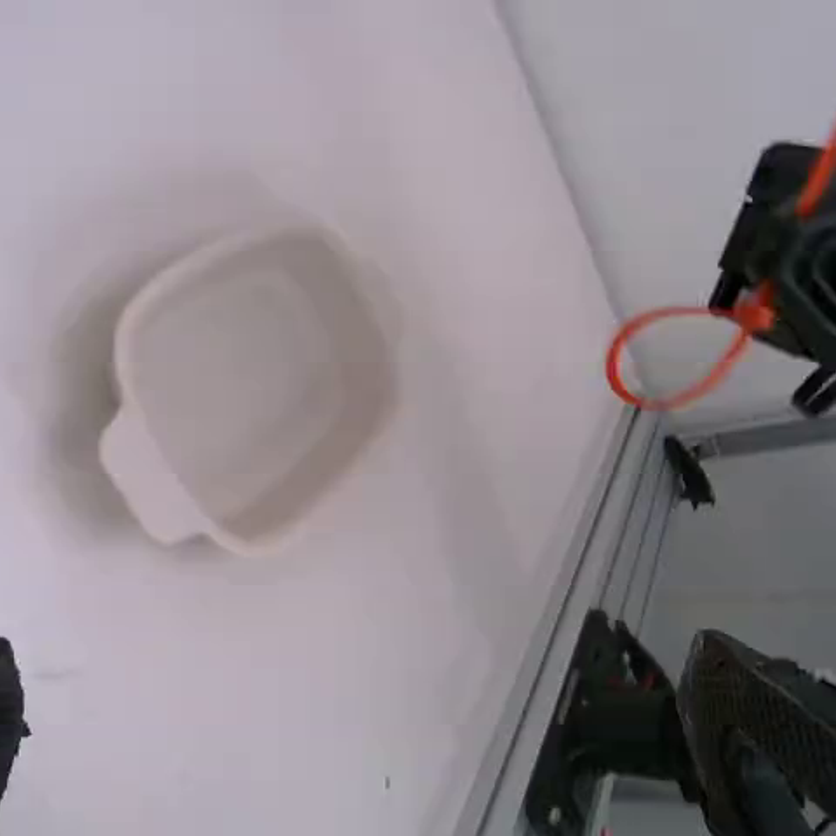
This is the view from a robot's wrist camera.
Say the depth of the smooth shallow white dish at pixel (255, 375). I'd estimate 39.2 centimetres.
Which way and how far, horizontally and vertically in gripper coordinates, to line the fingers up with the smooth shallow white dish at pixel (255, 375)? It's 5.5 centimetres left and 7.4 centimetres down.
